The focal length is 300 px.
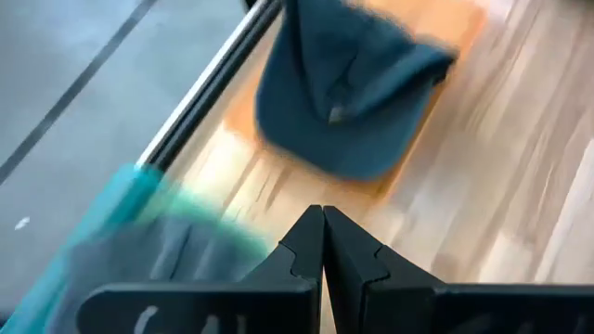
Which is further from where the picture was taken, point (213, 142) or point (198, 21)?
point (198, 21)

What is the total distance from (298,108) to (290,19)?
3.15 inches

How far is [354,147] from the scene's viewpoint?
11.47 inches

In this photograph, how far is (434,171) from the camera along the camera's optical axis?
331 mm

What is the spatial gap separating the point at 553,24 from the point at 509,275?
31.2cm

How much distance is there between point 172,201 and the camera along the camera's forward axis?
1.167 feet

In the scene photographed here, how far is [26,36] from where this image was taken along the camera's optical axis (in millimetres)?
1702

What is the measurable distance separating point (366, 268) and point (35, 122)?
6.574 ft

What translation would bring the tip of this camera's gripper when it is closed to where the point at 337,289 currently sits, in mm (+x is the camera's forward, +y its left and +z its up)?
(-27, 0, -14)

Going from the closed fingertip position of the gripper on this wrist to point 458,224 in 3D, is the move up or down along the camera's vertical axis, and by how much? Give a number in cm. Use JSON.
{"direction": "down", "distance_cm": 3.8}

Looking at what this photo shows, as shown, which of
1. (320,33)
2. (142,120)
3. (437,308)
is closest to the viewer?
(437,308)

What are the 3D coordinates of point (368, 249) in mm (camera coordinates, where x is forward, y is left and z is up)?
(72, -17, -19)

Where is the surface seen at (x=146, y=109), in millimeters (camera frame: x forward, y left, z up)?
(1447, 741, 294)

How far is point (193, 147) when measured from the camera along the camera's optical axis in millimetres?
378

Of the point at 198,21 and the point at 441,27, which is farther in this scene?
the point at 198,21

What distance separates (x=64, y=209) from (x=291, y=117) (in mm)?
1506

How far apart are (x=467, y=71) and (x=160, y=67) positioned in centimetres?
151.5

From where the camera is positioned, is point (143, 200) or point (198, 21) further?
point (198, 21)

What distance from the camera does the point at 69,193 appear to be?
4.484 feet

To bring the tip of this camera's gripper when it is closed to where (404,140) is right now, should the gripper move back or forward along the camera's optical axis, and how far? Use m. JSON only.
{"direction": "forward", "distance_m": 0.168}

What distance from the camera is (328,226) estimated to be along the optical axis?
0.287 ft

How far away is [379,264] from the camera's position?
65mm

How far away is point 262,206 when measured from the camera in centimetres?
34.4

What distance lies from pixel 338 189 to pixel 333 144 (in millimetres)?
62

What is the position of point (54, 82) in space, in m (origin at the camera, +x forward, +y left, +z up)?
(1.576, 1.300, 0.465)

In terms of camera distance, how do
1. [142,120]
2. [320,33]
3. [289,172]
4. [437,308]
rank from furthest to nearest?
[142,120] > [289,172] > [320,33] > [437,308]

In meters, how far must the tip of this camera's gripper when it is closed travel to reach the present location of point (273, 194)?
0.241
